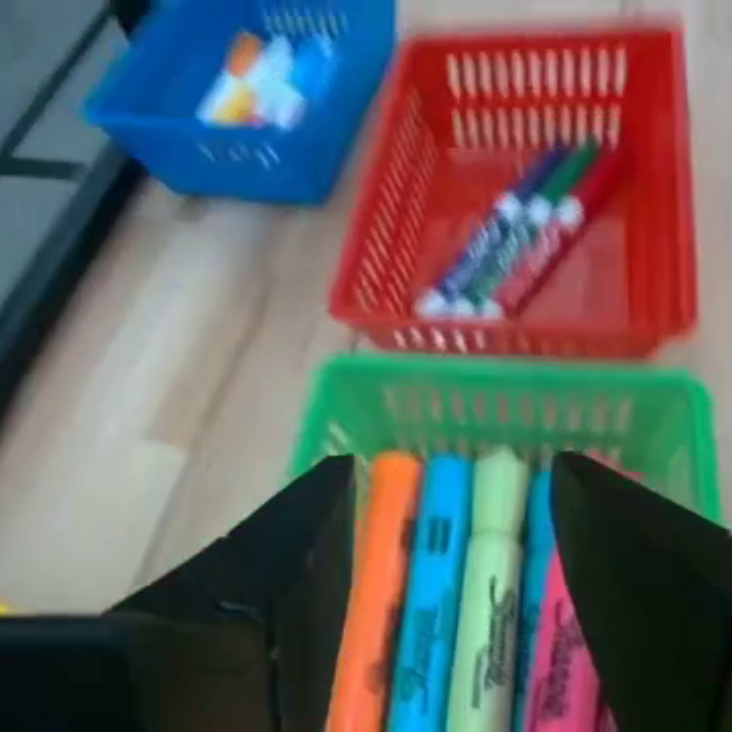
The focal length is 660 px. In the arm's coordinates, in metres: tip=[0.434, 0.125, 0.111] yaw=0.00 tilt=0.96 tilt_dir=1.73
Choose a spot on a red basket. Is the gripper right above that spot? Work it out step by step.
Red basket: pixel (639, 306)
Where the gripper would land: (514, 623)
Gap right in the picture ≈ 0.056 m
Gap up in the picture ≈ 0.110 m
Picture right, in the arm's axes = (cos(yaw), sin(yaw)) = (cos(0.00), sin(0.00)) = (1.000, 0.000)
Picture up, in the arm's axes = (-sin(yaw), cos(yaw)) = (0.000, 1.000)
Move = gap right × picture right + gap up × picture up = 0.056 × (1.000, 0.000) + 0.110 × (0.000, 1.000) = (0.056, 0.110) m
New position = tip + move = (0.434, 0.125) + (0.056, 0.110) = (0.490, 0.235) m
Length of the move = √(0.056² + 0.110²) = 0.123 m
Lined up (within 0.02 m)? 0.123 ≥ 0.02, so no
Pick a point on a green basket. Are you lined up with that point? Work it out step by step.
Green basket: pixel (356, 409)
Where the gripper would land: (514, 623)
Gap right in the picture ≈ -0.042 m
Gap up in the picture ≈ 0.063 m
Picture right, in the arm's axes = (cos(yaw), sin(yaw)) = (cos(0.00), sin(0.00)) = (1.000, 0.000)
Picture up, in the arm's axes = (-sin(yaw), cos(yaw)) = (0.000, 1.000)
Move = gap right × picture right + gap up × picture up = -0.042 × (1.000, 0.000) + 0.063 × (0.000, 1.000) = (-0.042, 0.063) m
New position = tip + move = (0.434, 0.125) + (-0.042, 0.063) = (0.392, 0.188) m
Length of the move = √((-0.042)² + 0.063²) = 0.076 m
Lined up (within 0.02 m)? 0.076 ≥ 0.02, so no
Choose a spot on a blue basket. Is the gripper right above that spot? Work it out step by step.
Blue basket: pixel (255, 92)
Where the gripper would land: (514, 623)
Gap right in the picture ≈ -0.108 m
Gap up in the picture ≈ 0.272 m
Picture right, in the arm's axes = (cos(yaw), sin(yaw)) = (cos(0.00), sin(0.00)) = (1.000, 0.000)
Picture up, in the arm's axes = (-sin(yaw), cos(yaw)) = (0.000, 1.000)
Move = gap right × picture right + gap up × picture up = -0.108 × (1.000, 0.000) + 0.272 × (0.000, 1.000) = (-0.108, 0.272) m
New position = tip + move = (0.434, 0.125) + (-0.108, 0.272) = (0.326, 0.397) m
Length of the move = √((-0.108)² + 0.272²) = 0.293 m
Lined up (within 0.02 m)? 0.293 ≥ 0.02, so no
